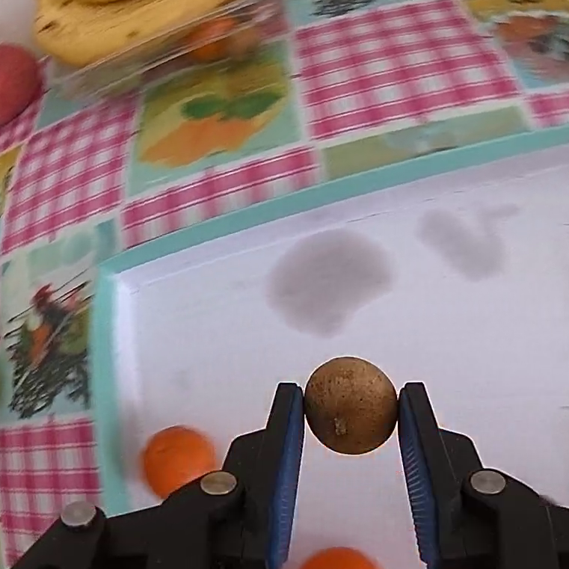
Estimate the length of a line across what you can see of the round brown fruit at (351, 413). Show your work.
Actual size: about 2.6 cm
Edge pixels: (351, 357), (351, 454)
Apparent size = 454 - 357 = 97 px
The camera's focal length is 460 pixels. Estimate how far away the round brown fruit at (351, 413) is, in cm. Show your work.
Depth = focal length * actual size / apparent size = 460 * 2.6 / 97 = 12.3 cm
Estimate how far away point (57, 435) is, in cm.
21.9
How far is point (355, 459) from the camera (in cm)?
18.9
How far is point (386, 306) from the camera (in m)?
0.211
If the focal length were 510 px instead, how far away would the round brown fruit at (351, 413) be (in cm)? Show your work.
Depth = focal length * actual size / apparent size = 510 * 2.6 / 97 = 13.7 cm
